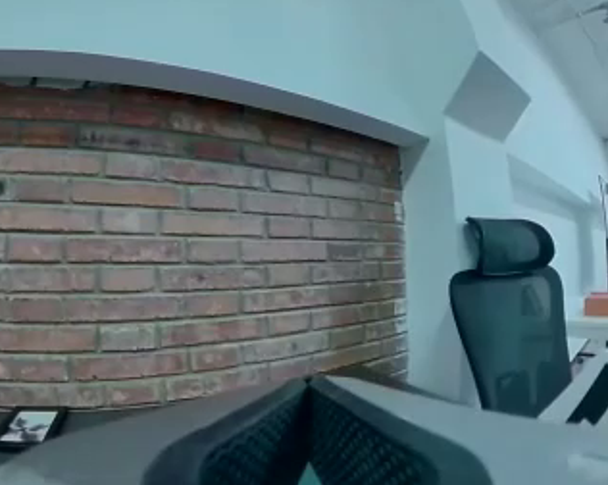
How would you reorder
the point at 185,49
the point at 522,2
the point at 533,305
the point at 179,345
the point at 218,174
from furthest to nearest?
1. the point at 522,2
2. the point at 533,305
3. the point at 218,174
4. the point at 179,345
5. the point at 185,49

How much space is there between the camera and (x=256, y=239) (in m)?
0.661

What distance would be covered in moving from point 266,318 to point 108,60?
62.5cm

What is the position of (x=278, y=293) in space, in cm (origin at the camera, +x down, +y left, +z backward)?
(12.1, 6.1, -67.7)

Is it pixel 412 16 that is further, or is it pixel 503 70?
pixel 412 16

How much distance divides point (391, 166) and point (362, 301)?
0.438 m

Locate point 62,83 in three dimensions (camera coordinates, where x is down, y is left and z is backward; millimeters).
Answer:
(-331, 508, -450)

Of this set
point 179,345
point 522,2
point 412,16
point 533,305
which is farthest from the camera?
point 522,2

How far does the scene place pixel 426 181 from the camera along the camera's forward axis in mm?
834

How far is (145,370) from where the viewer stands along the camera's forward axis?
1.704 ft

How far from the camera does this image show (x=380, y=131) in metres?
0.780

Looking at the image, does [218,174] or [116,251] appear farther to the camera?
[218,174]

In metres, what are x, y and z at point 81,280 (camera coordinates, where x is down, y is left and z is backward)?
(0.076, 0.427, -0.474)

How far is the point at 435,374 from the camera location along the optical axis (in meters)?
0.789

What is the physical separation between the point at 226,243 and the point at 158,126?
0.985ft

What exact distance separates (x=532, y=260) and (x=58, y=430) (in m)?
1.171

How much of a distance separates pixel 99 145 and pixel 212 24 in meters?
0.345

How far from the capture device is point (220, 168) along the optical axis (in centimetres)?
62.6

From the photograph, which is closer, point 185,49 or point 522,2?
point 185,49

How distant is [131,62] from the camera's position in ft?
1.403

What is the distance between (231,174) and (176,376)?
0.459 meters

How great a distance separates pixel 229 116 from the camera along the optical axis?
0.642 metres

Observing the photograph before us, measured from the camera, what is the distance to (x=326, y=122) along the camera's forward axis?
0.717 metres
